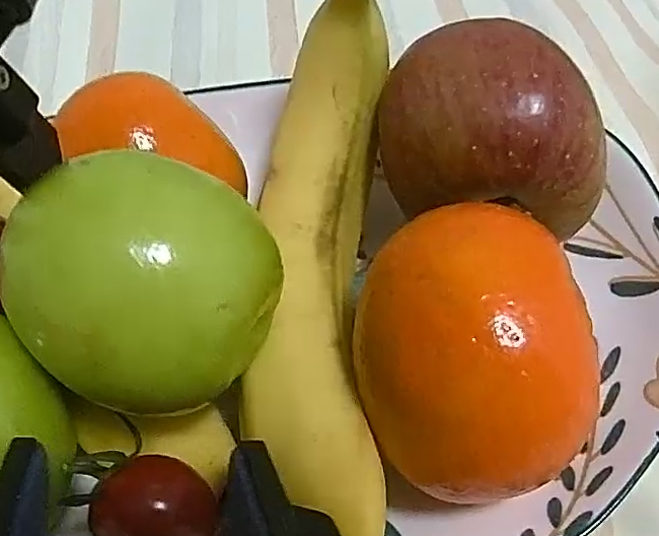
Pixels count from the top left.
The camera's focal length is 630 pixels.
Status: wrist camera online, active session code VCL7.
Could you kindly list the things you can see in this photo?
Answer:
I can see green apples, a red apple, bananas, orange-coloured fruits, a small dark red fruit, a decorated plate, a striped cloth and parts of a black gripper.
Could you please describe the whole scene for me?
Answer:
A plate decorated with leaves holds an assortment of fruit, including green and red apples, bananas, orange-coloured fruits and a small dark red fruit with a green stem. The plate rests on a pale striped cloth. Black gripper parts are visible at the left and bottom edges.
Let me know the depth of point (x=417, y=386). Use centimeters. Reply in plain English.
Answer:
Close to 11.9 centimeters.
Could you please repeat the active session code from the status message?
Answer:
The code is VCL7.
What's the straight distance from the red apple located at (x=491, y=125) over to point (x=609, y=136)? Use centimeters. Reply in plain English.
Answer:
Close to 6.8 centimeters.
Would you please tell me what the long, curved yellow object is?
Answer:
It is a banana.
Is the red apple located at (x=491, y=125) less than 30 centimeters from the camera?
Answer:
Yes.
